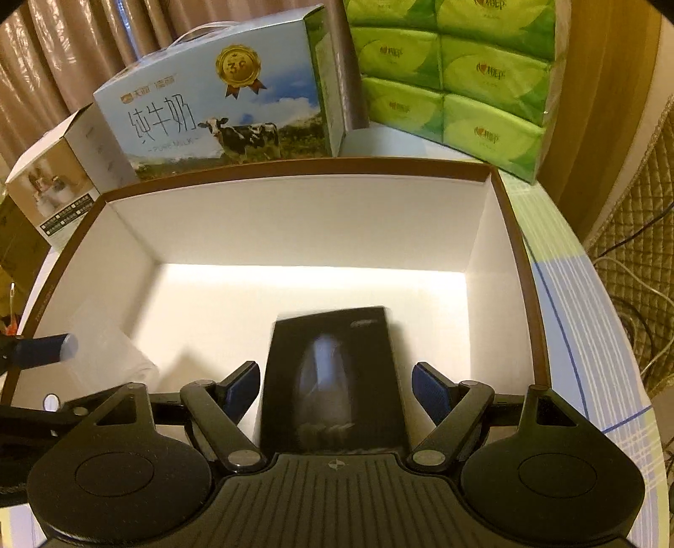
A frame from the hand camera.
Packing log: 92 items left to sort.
Operator: Estimate, in the real 3D scene, the distance from the white box seen at (295, 219) to point (435, 64).
Robot: 0.258 meters
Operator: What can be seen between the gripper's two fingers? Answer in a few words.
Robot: a black box-shaped object
Operator: Give me the depth of the white box seen at (295, 219).
Robot: 0.241 meters
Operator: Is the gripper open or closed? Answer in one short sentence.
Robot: The gripper is open.
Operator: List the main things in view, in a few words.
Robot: gripper, black box-shaped object, open white box, milk carton, green packs, small carton, clear plastic item, table, curtain
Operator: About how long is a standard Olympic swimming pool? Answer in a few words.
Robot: 50 metres
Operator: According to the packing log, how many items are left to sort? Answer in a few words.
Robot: 92 items
